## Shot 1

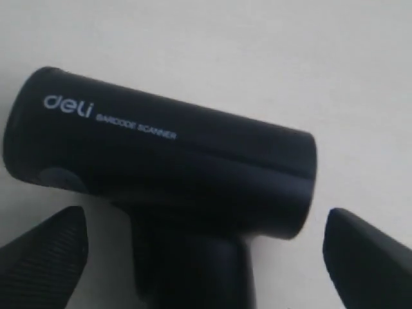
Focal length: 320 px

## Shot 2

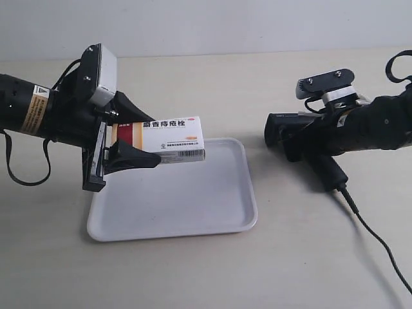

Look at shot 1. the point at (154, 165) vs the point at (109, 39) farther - the point at (109, 39)
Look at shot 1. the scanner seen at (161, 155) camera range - 4 in
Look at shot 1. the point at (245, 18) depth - 7 in
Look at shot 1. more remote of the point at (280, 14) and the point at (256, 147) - the point at (280, 14)
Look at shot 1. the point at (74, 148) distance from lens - 4 in
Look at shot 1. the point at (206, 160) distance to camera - 4 in
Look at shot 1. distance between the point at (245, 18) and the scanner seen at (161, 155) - 5 in
